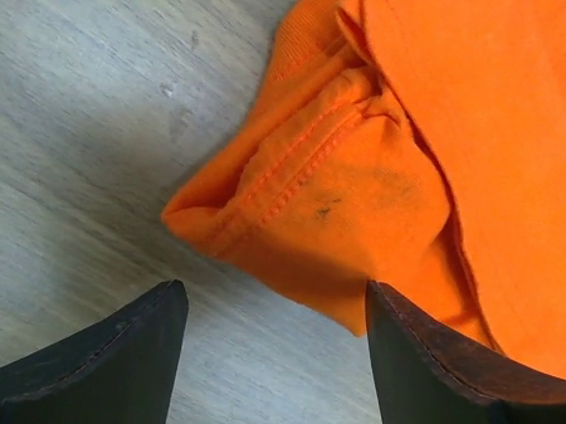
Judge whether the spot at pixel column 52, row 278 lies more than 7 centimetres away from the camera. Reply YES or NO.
YES

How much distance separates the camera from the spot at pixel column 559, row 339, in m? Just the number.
0.194

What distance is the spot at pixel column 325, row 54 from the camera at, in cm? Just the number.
14.9

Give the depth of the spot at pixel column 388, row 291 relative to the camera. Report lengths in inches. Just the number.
5.2

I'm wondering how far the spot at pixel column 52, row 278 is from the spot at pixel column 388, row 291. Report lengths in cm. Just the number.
10.0

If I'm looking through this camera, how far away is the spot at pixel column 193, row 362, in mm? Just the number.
167

